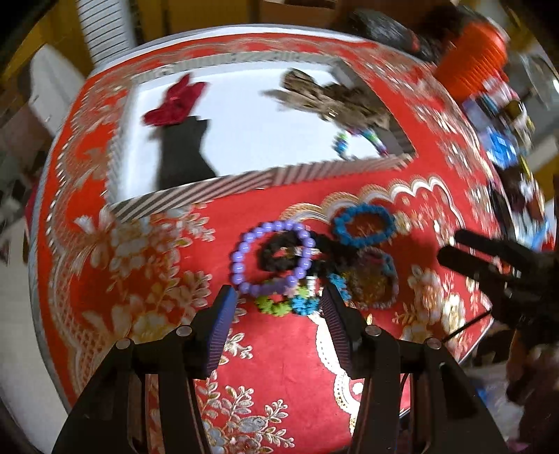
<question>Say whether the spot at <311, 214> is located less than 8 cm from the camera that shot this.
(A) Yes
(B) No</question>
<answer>(B) No</answer>
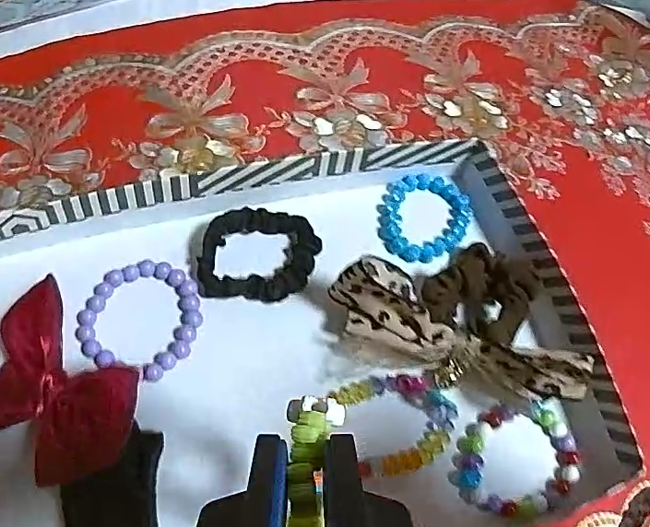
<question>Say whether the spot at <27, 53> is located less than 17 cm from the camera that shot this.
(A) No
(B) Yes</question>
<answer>(A) No</answer>
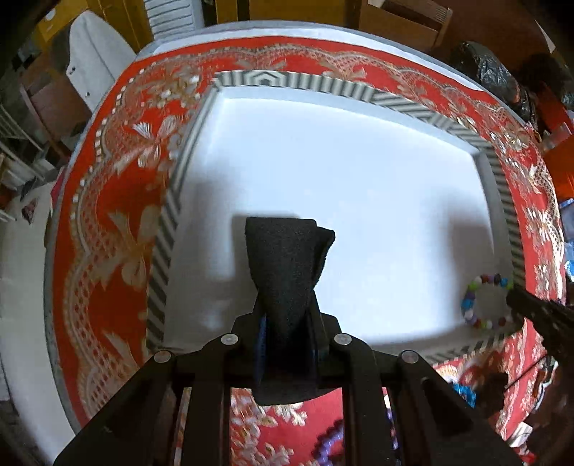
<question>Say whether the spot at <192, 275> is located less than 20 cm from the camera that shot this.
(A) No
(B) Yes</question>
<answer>(B) Yes</answer>
